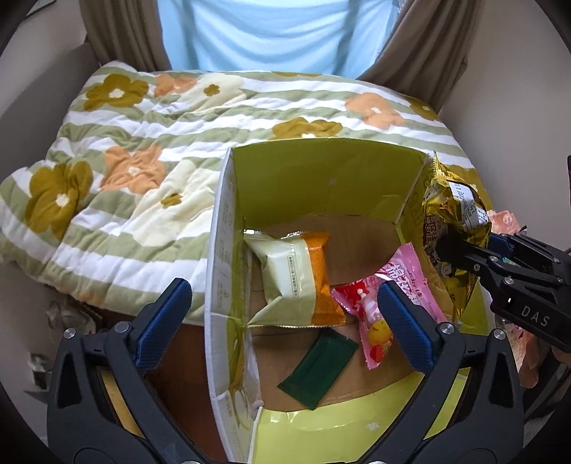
the surface at (200, 93) camera depth ... 80.0 cm.
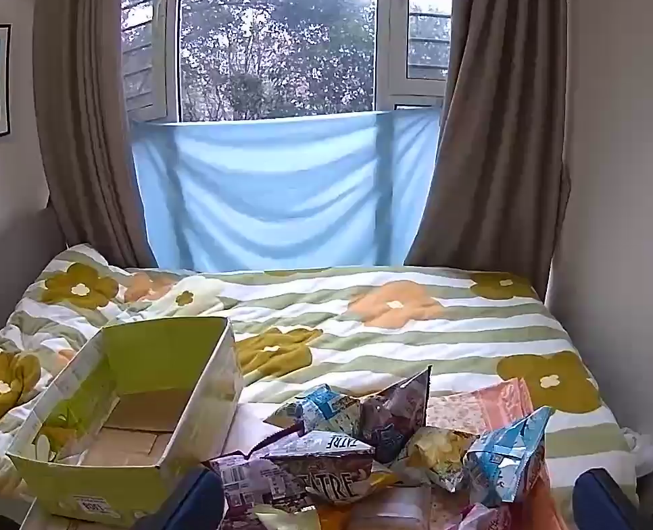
the surface at (192, 385) camera depth ... 67.7 cm.
